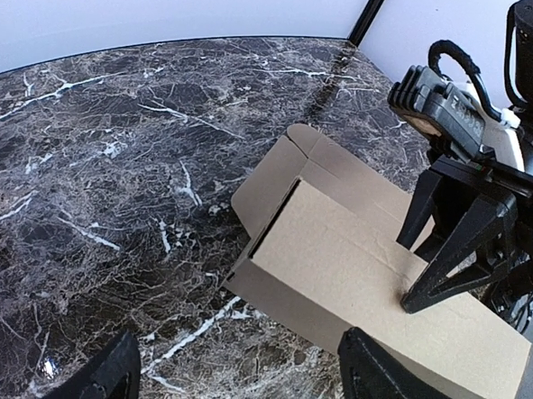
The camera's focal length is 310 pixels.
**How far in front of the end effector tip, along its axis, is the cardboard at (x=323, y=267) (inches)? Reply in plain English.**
In the pointing direction, the distance still to close between the jaws and the cardboard at (x=323, y=267) is 2.7 in.

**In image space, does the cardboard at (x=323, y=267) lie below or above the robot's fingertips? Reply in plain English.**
The cardboard at (x=323, y=267) appears above the robot's fingertips in the photo.

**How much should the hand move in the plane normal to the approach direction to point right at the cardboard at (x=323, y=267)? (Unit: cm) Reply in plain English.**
To line the gripper up with the cardboard at (x=323, y=267) in its own frame, it should move 4.6 cm to the right and 2.3 cm down.

